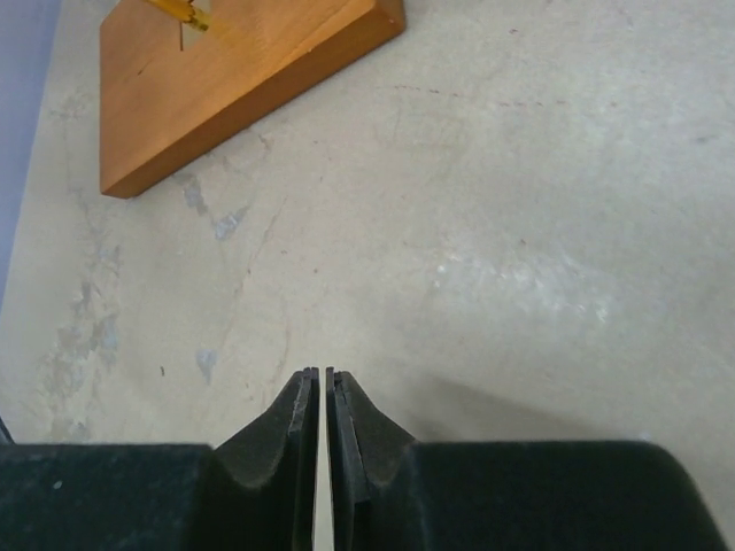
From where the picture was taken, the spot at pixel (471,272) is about 16.4cm away.
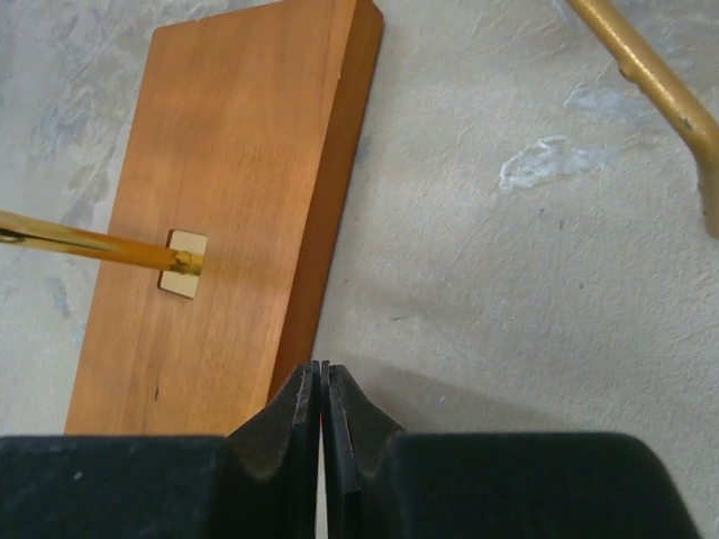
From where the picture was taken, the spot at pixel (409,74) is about 17.3cm away.
